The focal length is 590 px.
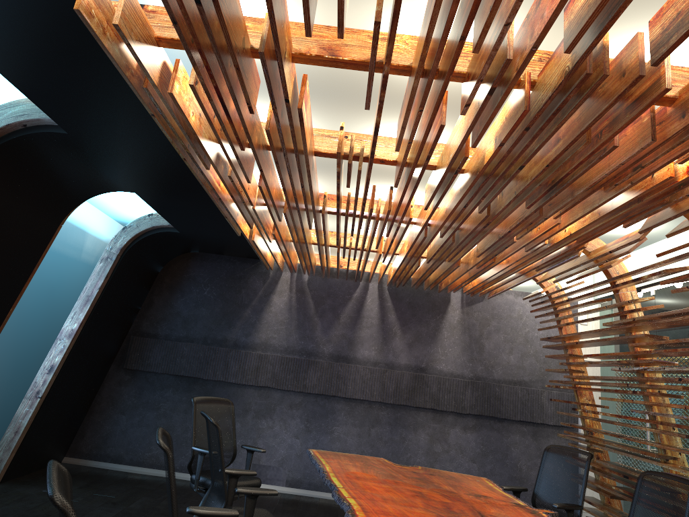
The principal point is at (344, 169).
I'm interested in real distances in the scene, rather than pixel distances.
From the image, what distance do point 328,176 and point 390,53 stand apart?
3.84 meters

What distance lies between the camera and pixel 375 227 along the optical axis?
543 centimetres

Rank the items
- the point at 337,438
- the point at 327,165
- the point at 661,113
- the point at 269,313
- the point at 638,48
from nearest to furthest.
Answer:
the point at 638,48 → the point at 661,113 → the point at 327,165 → the point at 337,438 → the point at 269,313

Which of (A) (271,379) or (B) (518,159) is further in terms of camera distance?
(A) (271,379)

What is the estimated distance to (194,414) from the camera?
568 centimetres

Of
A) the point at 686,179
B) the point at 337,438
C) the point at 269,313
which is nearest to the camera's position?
the point at 686,179

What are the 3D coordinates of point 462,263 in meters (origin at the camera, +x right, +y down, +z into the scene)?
(1.43, 1.13, 7.15)

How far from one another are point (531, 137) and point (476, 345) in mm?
6162

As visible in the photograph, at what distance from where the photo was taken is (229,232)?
23.3ft

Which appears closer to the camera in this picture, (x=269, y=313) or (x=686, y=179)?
(x=686, y=179)

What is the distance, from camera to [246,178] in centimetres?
443

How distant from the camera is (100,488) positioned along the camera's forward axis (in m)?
6.87

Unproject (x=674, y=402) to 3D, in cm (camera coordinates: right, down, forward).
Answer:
(363, 255, 649)

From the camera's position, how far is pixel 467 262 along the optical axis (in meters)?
6.87

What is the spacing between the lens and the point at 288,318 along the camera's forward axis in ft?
28.4

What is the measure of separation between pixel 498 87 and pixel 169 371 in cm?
721

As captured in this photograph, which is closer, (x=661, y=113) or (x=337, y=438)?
(x=661, y=113)

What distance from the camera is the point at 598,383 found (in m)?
5.82

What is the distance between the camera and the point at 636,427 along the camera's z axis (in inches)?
204

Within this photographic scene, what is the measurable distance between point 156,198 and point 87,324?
233 centimetres

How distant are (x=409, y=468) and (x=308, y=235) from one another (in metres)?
2.57

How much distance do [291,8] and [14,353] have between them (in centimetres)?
641

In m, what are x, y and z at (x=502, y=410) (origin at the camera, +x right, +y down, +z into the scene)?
(2.22, 3.37, 8.28)
